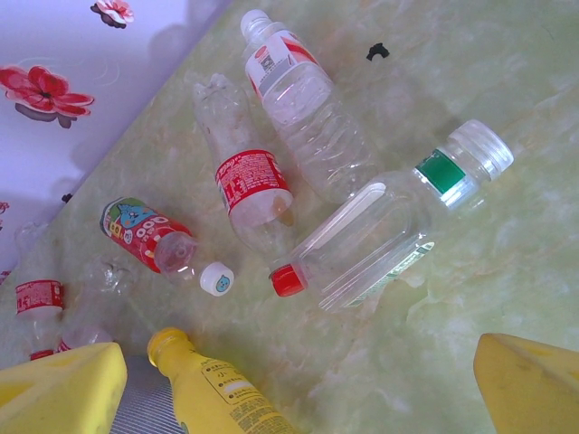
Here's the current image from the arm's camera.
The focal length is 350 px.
> Which direction, right or left, would the colourful red label at (x=133, y=225) need to go to end up on the other side of the red-and-white label at (x=251, y=172) as seen by the camera?
right
> Suppose the picture is mirrored top-to-bottom. Is the red-and-white label at (x=251, y=172) then to the right or left of the colourful red label at (x=133, y=225)?
right
> To bring the white cap at (x=215, y=279) within the gripper's grasp, should the gripper travel toward the camera image's right side?
no
